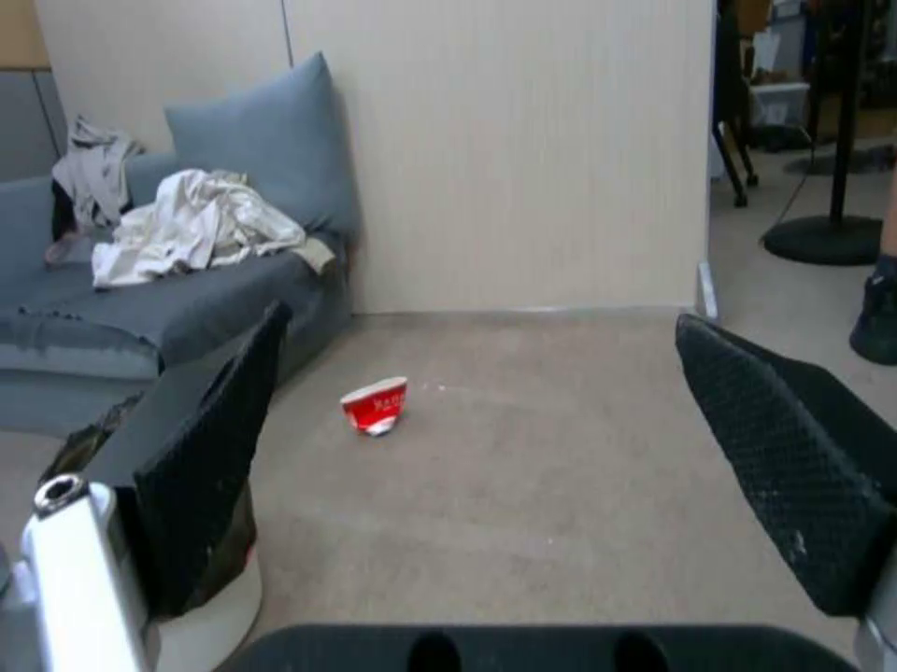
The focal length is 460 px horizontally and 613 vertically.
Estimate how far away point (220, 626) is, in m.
0.642
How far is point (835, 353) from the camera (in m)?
1.044
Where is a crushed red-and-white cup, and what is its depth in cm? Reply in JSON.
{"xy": [372, 407], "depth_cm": 106.8}
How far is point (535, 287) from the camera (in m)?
1.484
